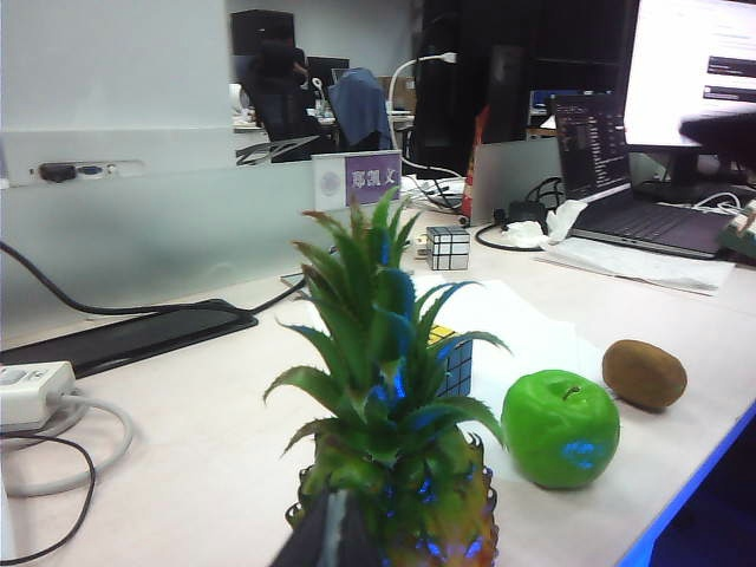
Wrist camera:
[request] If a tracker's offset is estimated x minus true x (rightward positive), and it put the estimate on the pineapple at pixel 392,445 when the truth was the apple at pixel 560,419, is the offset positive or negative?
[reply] Negative
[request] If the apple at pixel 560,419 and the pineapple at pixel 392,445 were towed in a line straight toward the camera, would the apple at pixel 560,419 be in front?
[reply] No
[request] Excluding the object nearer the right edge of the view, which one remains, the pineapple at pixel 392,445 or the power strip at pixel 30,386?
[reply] The power strip
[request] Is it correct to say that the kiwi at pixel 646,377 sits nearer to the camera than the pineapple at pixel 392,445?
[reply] No
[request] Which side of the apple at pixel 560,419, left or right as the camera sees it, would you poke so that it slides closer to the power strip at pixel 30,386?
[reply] Right
